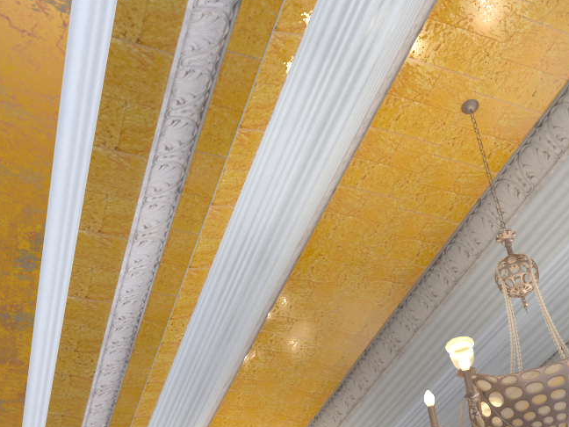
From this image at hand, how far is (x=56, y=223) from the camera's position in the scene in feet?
7.76

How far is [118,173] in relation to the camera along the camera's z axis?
295cm

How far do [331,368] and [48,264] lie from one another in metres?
3.91

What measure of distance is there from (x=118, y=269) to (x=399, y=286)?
2558 millimetres

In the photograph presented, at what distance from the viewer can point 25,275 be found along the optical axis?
2.48 meters

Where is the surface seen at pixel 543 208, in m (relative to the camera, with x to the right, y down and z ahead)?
(1.50, -0.03, 4.45)

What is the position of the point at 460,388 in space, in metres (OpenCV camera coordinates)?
(1.32, 1.28, 5.46)

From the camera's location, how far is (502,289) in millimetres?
3380

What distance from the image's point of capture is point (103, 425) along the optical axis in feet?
14.6

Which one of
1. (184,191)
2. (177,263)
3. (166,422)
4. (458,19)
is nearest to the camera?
(184,191)

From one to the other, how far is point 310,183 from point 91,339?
52.6 inches

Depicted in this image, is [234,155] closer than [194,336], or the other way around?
[234,155]

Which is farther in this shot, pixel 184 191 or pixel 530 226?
pixel 530 226

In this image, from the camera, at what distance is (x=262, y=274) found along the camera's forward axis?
174 inches

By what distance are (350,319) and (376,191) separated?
1.27 meters

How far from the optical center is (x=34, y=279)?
98.5 inches

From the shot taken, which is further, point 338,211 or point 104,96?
point 338,211

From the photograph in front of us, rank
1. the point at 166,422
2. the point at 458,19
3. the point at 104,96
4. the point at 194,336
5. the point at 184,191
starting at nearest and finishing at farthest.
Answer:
the point at 104,96 → the point at 184,191 → the point at 458,19 → the point at 194,336 → the point at 166,422

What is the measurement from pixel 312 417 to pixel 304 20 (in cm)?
447

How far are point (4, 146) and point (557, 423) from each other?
2.12 meters

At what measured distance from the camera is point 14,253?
2411 millimetres

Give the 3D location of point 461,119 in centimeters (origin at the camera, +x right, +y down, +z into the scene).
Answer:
(97, -50, 435)

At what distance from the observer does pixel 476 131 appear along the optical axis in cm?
442
